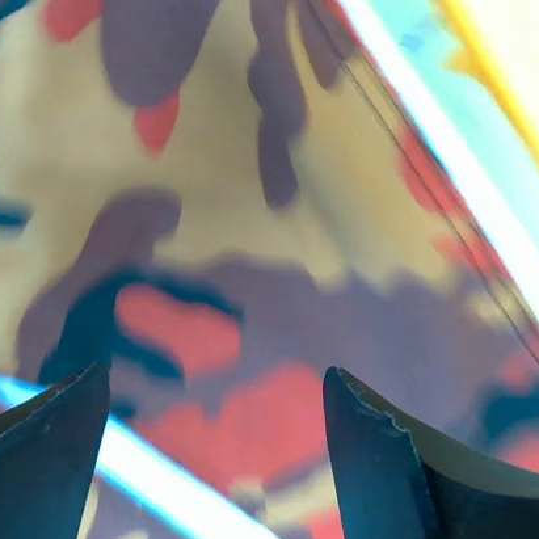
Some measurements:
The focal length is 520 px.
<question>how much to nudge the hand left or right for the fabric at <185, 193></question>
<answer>left 1.3 cm</answer>
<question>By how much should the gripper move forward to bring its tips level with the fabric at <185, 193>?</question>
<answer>roughly 7.6 cm</answer>
